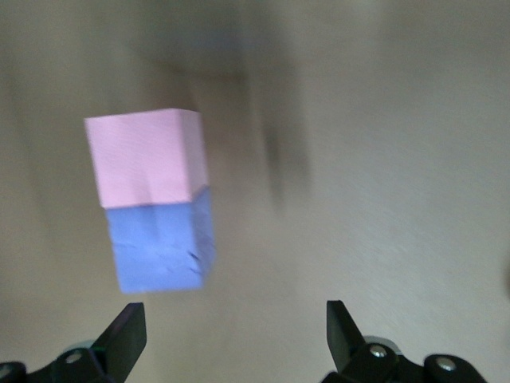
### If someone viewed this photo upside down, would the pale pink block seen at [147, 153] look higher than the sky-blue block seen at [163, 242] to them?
no

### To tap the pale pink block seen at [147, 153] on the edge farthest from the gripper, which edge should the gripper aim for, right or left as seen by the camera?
left

